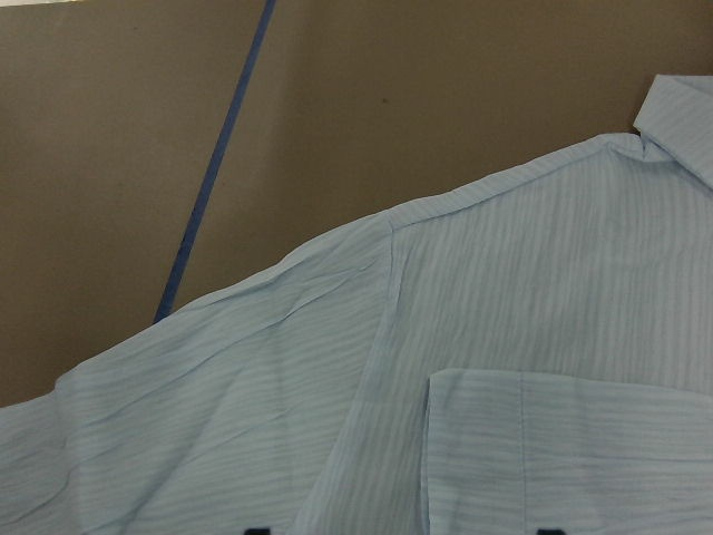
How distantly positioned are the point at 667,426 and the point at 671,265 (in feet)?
0.273

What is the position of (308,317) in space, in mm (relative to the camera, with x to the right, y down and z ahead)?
(-31, 31, 316)

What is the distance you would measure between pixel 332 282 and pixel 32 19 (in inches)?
18.03

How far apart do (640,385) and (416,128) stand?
0.205 m

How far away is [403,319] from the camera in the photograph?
30.1cm

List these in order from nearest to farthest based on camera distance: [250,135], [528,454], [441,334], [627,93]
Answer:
[528,454]
[441,334]
[627,93]
[250,135]

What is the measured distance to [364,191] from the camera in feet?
1.120

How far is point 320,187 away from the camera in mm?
351

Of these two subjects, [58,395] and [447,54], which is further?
[447,54]

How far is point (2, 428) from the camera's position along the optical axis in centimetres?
34.3

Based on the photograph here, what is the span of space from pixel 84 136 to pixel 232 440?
0.297 meters

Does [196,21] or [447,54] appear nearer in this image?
[447,54]

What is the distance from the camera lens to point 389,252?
0.318 metres

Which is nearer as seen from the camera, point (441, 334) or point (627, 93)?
point (441, 334)

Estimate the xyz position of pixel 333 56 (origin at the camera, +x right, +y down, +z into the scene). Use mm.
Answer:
(-18, -160, 393)

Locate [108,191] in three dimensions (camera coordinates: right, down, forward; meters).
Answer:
(-0.195, -0.059, 0.403)

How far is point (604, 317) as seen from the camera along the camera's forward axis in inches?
10.66

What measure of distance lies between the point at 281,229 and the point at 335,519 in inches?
7.11

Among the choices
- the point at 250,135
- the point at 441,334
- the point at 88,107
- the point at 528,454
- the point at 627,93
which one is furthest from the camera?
the point at 88,107

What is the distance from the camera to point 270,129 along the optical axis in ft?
1.255

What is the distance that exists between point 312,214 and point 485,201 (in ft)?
0.369

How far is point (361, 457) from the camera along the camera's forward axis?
0.277 meters

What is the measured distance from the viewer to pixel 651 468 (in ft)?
0.788
